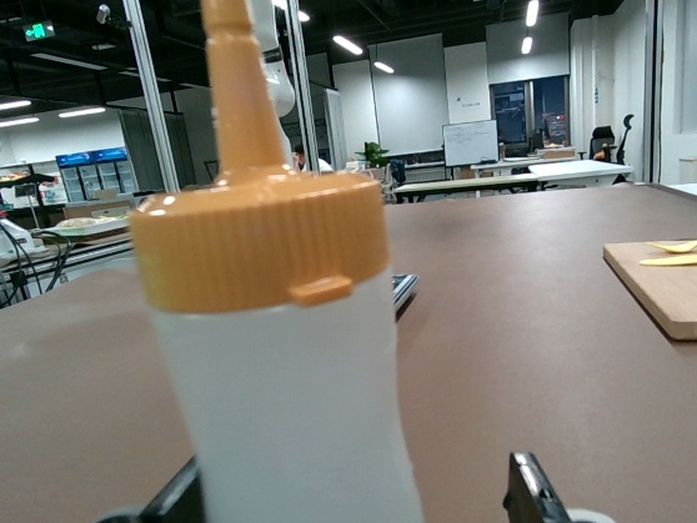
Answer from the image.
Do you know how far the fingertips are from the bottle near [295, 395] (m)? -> Approximately 0.088 m.
